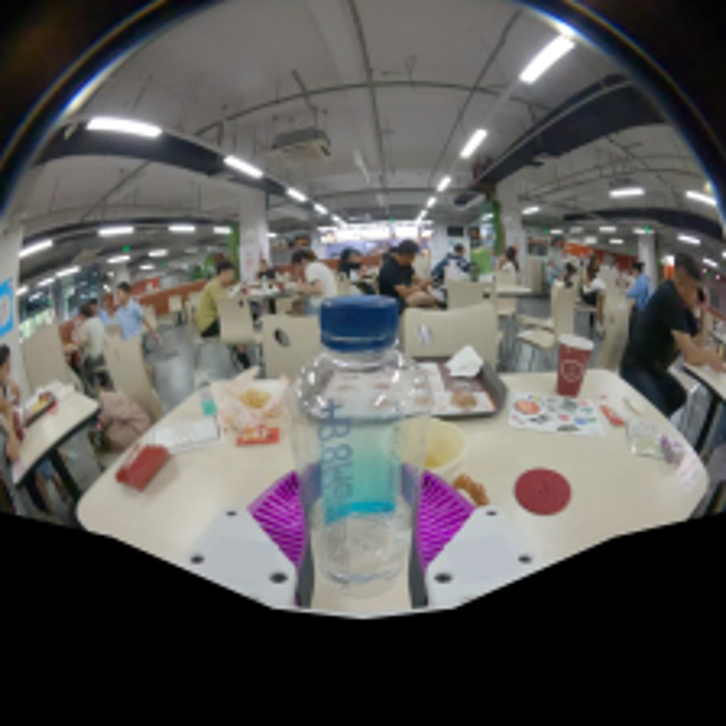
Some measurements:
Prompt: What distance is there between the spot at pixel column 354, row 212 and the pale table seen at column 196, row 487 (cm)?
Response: About 803.4 cm

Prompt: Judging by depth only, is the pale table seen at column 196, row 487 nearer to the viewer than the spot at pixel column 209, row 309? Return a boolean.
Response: True

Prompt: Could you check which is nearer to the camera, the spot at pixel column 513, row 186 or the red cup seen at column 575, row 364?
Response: The red cup seen at column 575, row 364

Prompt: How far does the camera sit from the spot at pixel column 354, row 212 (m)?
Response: About 7.106 m

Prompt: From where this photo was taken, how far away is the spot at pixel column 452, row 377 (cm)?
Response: About 64.6 cm

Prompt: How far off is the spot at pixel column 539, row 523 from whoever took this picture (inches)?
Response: About 9.8 in

